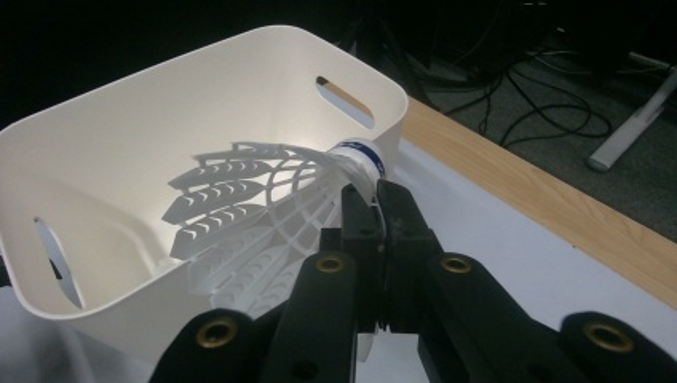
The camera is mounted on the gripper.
Q1. How far is the spot at pixel 489,37 from where the picture was taken (metres)?
A1. Roughly 1.349 metres.

Q2. So how far away from us is the white bin at 102,144 in this picture (metres)?
A2. Roughly 0.289 metres.

Q3. Let me know the depth of the spot at pixel 489,211. Report lengths in metres.
A3. Roughly 0.367 metres.

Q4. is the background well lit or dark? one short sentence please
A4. the background is quite dark, especially along the top of the picture.

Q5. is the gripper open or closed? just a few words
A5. closed or nearly closed

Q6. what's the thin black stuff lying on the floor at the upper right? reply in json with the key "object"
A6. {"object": "cable"}

Q7. Would the spot at pixel 526,347 be farther from the viewpoint than the spot at pixel 32,289?
A7. No.

